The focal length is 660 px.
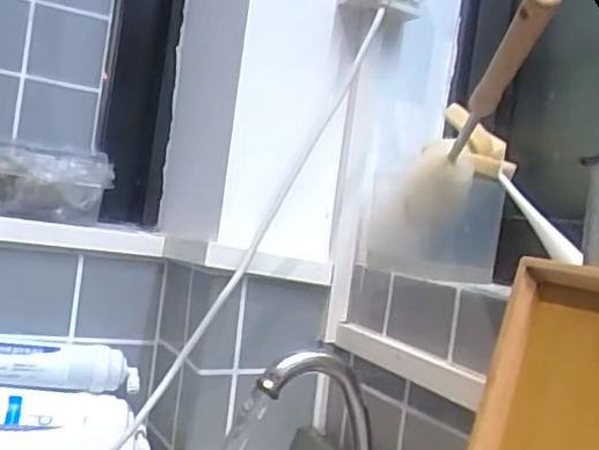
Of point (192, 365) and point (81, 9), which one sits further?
point (81, 9)

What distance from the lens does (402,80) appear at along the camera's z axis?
0.788 meters

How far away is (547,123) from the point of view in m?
0.717

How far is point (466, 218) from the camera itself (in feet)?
2.090

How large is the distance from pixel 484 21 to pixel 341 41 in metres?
0.187

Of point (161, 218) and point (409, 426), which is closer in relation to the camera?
point (409, 426)

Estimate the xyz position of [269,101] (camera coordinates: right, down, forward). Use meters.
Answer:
(-0.031, -0.126, 0.674)

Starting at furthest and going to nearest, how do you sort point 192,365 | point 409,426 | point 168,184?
point 168,184
point 192,365
point 409,426

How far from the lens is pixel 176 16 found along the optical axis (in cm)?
91.2

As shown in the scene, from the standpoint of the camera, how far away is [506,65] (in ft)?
1.470

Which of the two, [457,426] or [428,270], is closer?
[457,426]

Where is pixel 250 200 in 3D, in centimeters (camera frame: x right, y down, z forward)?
(-4.9, -2.5, 66.1)

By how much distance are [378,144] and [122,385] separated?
16.01 inches

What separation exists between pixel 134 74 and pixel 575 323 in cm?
76.6

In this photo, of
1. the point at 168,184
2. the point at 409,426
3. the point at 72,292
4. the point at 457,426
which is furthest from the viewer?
the point at 168,184

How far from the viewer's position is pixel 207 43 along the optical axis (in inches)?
34.40

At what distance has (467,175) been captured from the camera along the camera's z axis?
626 millimetres

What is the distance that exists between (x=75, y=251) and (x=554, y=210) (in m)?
0.535

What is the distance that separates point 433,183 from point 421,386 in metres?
0.190

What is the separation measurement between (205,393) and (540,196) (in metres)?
0.396

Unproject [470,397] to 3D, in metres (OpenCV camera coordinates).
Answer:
(0.137, 0.138, 0.534)

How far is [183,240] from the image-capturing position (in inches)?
33.10

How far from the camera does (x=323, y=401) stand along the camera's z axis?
0.733 m
